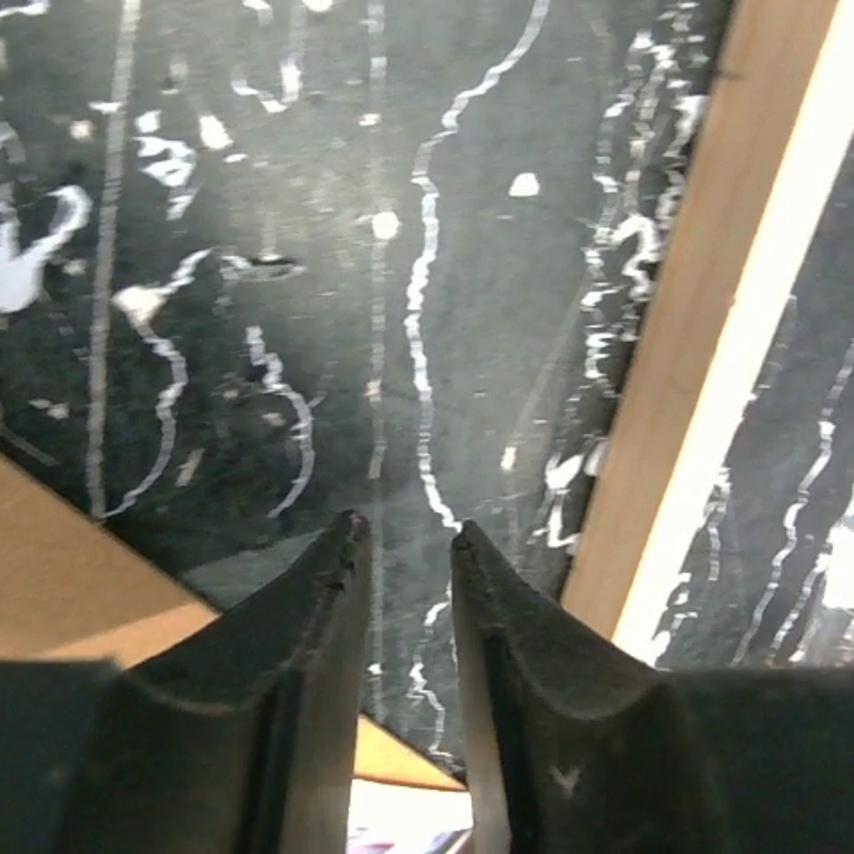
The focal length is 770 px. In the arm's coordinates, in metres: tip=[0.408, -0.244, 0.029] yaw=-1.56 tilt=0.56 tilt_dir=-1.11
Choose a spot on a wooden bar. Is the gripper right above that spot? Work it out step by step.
Wooden bar: pixel (803, 54)
Where the gripper would land: (383, 495)
Offset right in the picture ≈ 0.071 m
Offset up in the picture ≈ 0.078 m
Picture right, in the arm's axes = (cos(yaw), sin(yaw)) = (cos(-1.56), sin(-1.56)) = (0.011, -1.000)
Picture up, in the arm's axes = (-sin(yaw), cos(yaw)) = (1.000, 0.011)
Move = offset right × picture right + offset up × picture up = 0.071 × (0.011, -1.000) + 0.078 × (1.000, 0.011) = (0.079, -0.070) m
New position = tip + move = (0.408, -0.244) + (0.079, -0.070) = (0.487, -0.314) m
Length of the move = √(0.079² + (-0.070)²) = 0.106 m
Lined up (within 0.02 m)? 0.106 ≥ 0.02, so no
